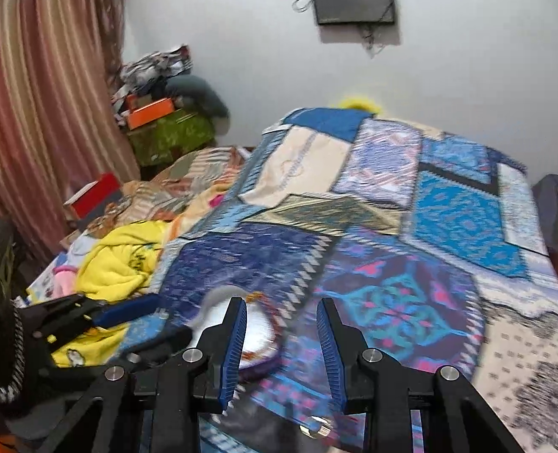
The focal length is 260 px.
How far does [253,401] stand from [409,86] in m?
1.39

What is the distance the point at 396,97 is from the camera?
1122 millimetres

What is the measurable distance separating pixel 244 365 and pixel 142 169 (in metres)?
1.81

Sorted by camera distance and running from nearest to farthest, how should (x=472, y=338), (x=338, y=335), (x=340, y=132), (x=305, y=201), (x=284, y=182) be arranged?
(x=338, y=335)
(x=472, y=338)
(x=305, y=201)
(x=284, y=182)
(x=340, y=132)

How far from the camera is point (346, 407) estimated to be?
0.06 metres

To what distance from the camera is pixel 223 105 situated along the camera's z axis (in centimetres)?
154.0

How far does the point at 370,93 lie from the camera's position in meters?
1.18

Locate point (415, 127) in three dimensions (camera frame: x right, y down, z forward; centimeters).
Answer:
(38.1, -28.2, 62.4)

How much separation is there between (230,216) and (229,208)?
37 millimetres

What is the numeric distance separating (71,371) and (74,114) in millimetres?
1877

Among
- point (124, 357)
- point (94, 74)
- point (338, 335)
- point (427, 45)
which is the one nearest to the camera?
point (338, 335)

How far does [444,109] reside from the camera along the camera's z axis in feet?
3.38

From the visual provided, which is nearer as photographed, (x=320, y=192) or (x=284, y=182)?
(x=320, y=192)

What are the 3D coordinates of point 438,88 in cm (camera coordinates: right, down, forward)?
(77.6, -68.9, 97.9)

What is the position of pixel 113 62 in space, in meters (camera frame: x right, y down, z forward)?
(-1.254, -1.289, 1.412)

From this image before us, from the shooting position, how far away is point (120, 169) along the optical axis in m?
1.55

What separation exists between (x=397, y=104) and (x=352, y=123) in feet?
2.35

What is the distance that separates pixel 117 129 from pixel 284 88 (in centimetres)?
113.9

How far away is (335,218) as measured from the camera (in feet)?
1.22

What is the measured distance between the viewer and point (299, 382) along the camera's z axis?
0.678 feet

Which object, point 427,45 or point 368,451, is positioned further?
point 427,45

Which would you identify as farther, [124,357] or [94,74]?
[94,74]

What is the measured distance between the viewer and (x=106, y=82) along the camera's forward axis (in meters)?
1.43
